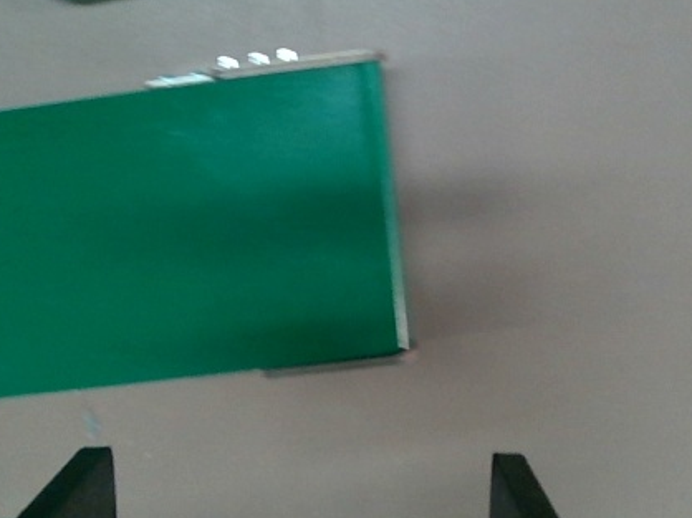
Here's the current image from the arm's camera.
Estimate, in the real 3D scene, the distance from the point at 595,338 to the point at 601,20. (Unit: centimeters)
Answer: 19.5
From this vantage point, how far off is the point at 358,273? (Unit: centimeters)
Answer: 32.8
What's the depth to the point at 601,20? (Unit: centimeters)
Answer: 35.6
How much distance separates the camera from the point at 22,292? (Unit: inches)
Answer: 12.9
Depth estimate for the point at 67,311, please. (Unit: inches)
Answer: 13.1
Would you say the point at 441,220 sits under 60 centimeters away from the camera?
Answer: yep
